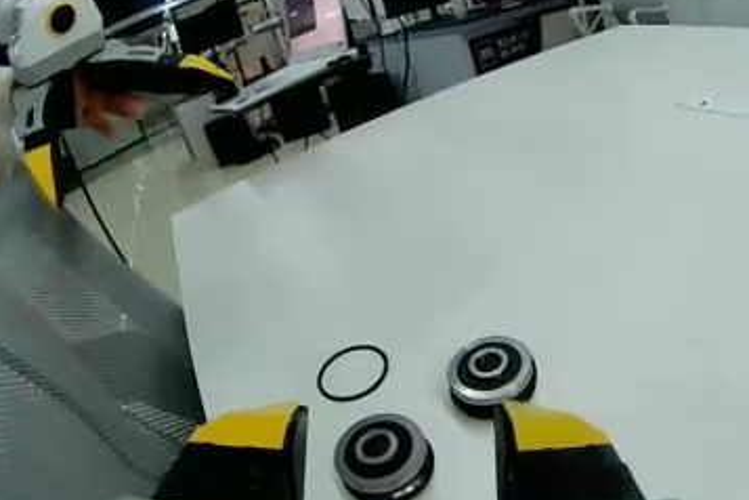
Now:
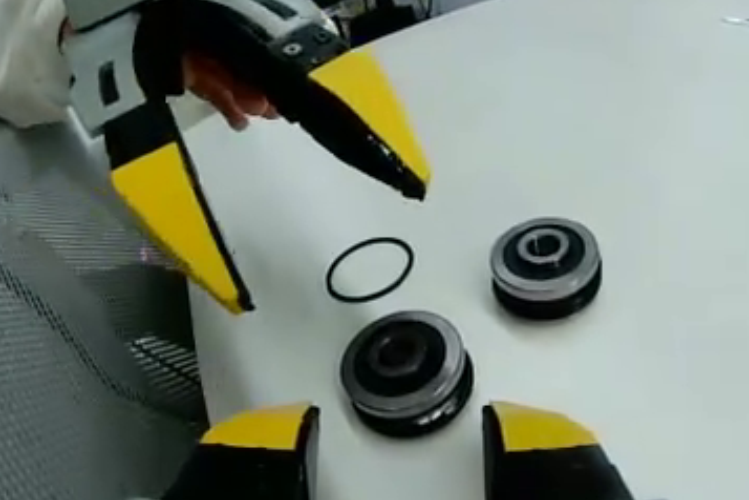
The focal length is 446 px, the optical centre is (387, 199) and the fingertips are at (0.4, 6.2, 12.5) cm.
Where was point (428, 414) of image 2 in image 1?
[401, 489]
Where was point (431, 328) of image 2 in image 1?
[401, 428]
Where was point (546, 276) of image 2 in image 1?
[491, 386]
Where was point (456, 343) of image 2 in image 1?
[420, 439]
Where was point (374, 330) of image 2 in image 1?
[358, 430]
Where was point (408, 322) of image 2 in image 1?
[383, 423]
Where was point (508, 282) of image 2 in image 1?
[461, 392]
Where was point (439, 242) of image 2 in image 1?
[409, 349]
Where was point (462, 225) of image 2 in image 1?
[429, 331]
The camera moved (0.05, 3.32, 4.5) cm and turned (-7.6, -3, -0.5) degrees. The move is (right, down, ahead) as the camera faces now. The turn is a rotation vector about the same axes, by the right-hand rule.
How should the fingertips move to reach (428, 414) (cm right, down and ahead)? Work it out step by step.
Same point in image 1: (401, 489)
Lens distortion: too large to triangulate
Depth ≈ 12.2 cm
Right of the camera ≈ 1.2 cm
Down from the camera ≈ 6.4 cm
Offset = (right, down, depth) − fingertips = (1.2, 6.4, 12.2) − (0.4, 6.2, 12.5) = (0.8, 0.2, -0.3) cm
Is that point where the fingertips would close? yes
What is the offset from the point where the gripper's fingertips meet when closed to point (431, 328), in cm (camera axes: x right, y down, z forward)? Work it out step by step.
Same point in image 1: (401, 428)
Lens distortion: too large to triangulate
Depth ≈ 14.3 cm
Right of the camera ≈ 1.5 cm
Down from the camera ≈ 4.3 cm
Offset = (right, down, depth) − fingertips = (1.5, 4.3, 14.3) − (0.4, 6.2, 12.5) = (1.1, -1.9, 1.8) cm
Is that point where the fingertips would close? no
